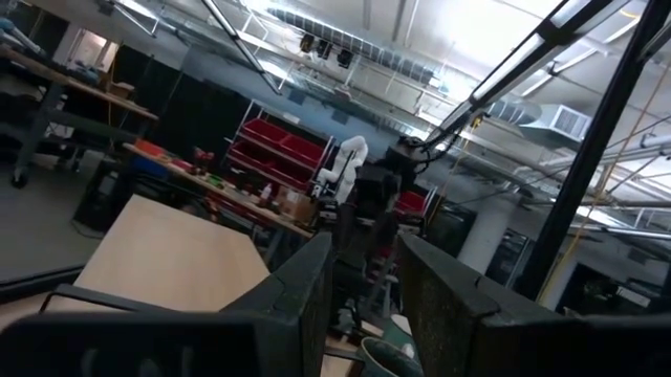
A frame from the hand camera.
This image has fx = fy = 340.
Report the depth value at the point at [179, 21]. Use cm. 459.1 centimeters
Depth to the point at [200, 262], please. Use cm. 38.2 centimeters
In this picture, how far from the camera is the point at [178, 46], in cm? 467.1 centimeters
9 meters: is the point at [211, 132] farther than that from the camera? No
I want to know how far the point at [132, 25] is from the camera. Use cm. 449.2 centimeters
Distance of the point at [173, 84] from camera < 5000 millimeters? Yes
